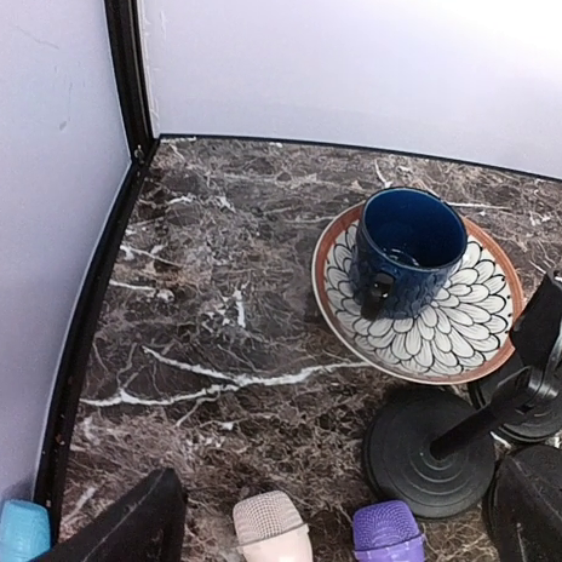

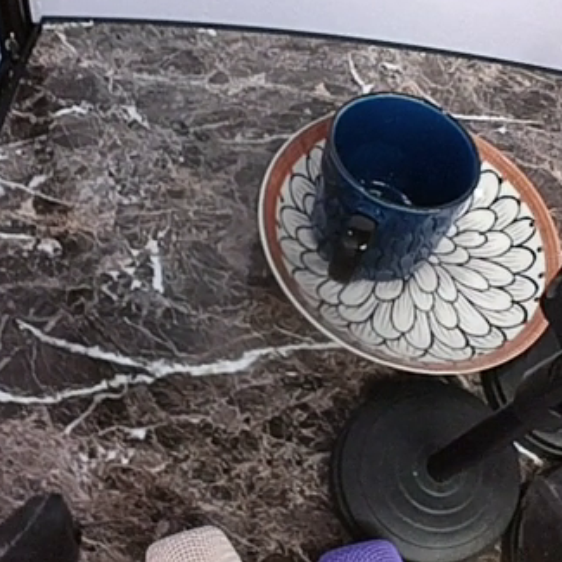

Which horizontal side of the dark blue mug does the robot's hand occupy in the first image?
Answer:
left
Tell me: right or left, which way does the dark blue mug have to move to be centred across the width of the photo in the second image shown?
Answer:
left
